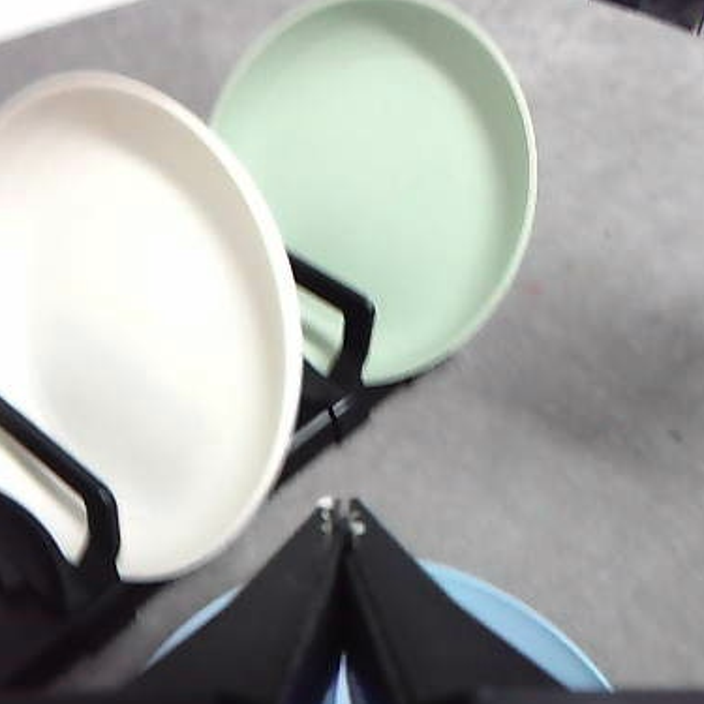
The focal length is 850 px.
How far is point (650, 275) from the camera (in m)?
0.555
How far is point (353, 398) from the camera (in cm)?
42.3
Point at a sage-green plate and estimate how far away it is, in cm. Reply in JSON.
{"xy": [374, 119], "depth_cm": 44.8}
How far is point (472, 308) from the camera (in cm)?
41.3
